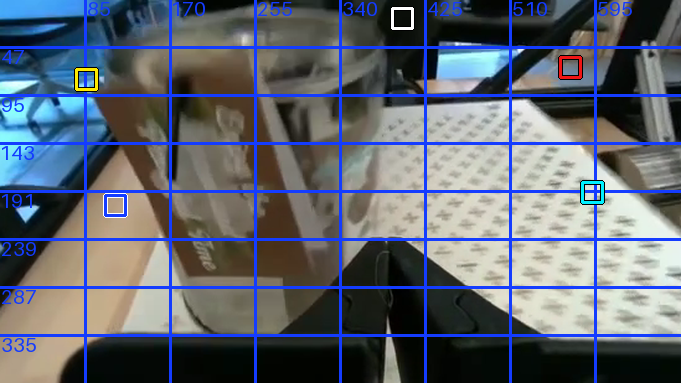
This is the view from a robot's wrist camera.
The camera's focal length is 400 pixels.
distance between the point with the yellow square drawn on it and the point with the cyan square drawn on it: 11.2 feet
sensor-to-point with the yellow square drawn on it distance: 9.4 feet
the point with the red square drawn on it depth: 9.9 feet
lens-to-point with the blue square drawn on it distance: 1.5 feet
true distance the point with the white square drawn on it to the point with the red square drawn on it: 11.2 feet
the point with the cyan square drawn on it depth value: 0.7 feet
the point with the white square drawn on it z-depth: 0.6 feet
